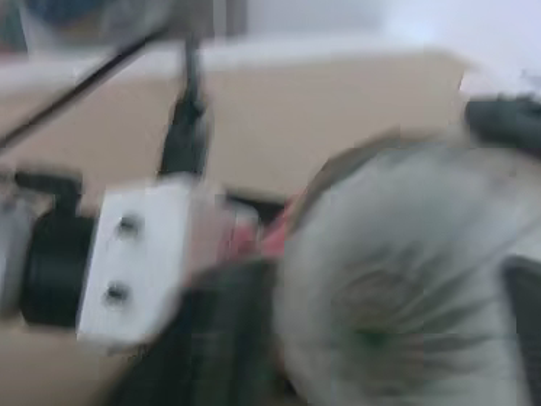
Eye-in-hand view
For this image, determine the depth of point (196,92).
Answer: That's 20.3 centimeters.
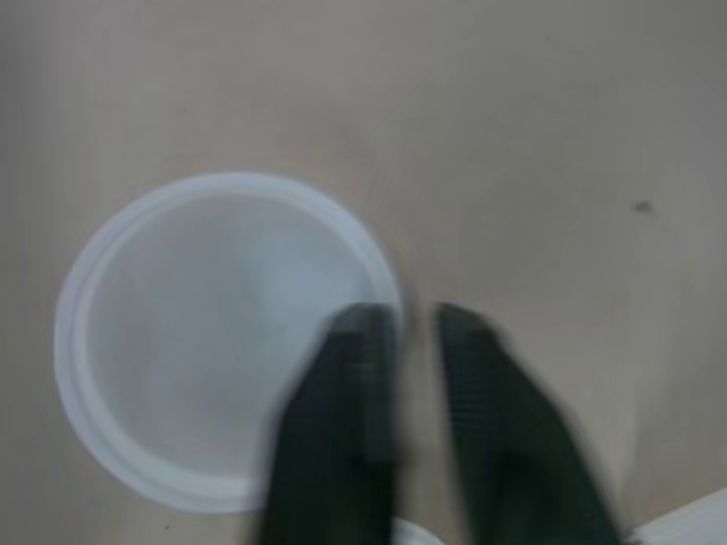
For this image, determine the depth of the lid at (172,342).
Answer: That's 9.6 centimeters.
